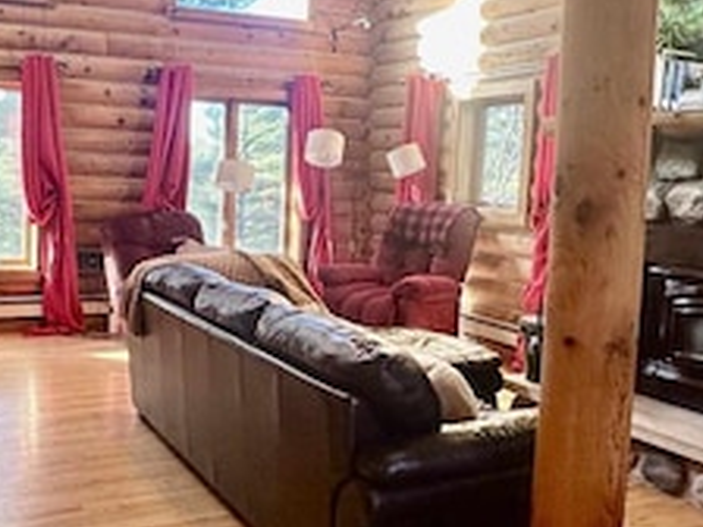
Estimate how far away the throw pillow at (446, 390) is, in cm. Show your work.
Endpoints: (437, 357), (464, 423)
True size ≈ 22.4 cm
Size in pixels = √((464 - 437)² + (423 - 357)²) = 71 px
Focal length ≈ 840 px
Distance from the camera = focal length · true size / size in pixels = 840 · 22.4 / 71 = 265.0 cm
